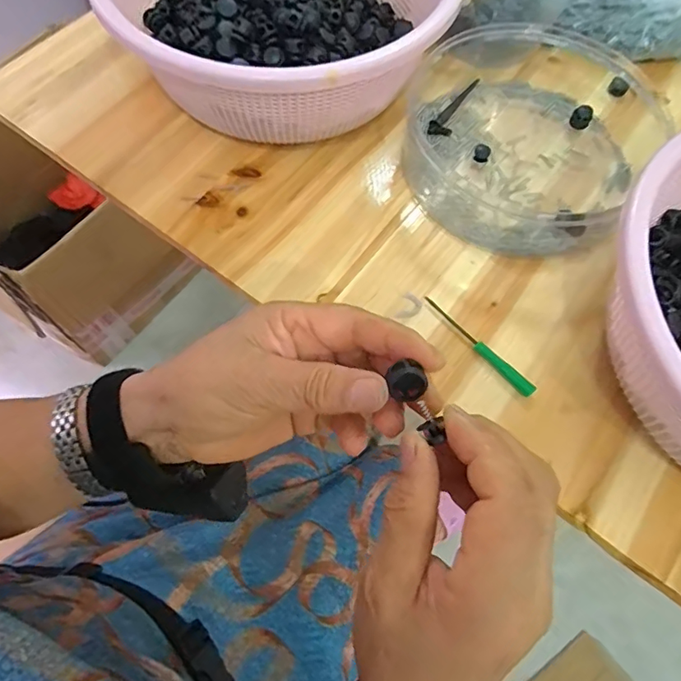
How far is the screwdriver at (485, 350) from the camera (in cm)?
36.2
